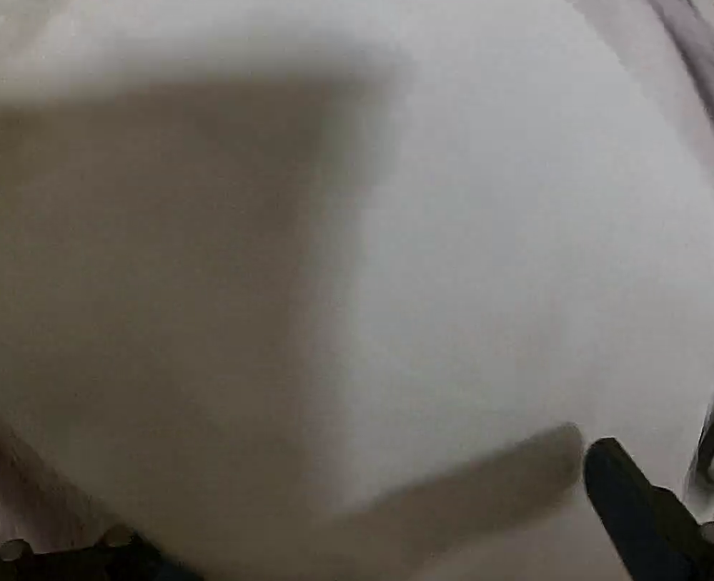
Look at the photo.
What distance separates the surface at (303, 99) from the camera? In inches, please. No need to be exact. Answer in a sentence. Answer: Along the camera's viewing axis, the surface at (303, 99) is 4 inches out.
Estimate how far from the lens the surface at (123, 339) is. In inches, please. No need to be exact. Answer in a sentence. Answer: The image puts the surface at (123, 339) at a depth of 3 inches.
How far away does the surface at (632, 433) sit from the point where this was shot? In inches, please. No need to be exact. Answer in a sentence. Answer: In this image, the depth of the surface at (632, 433) is roughly 5 inches.
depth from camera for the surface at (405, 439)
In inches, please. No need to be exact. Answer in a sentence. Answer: Measured from the camera, the surface at (405, 439) is 4 inches away.
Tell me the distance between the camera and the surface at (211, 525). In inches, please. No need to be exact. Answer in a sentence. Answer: The distance from the camera to the surface at (211, 525) is 4 inches.
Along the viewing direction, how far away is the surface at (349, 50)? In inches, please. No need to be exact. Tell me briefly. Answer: The surface at (349, 50) sits 4 inches from the camera.
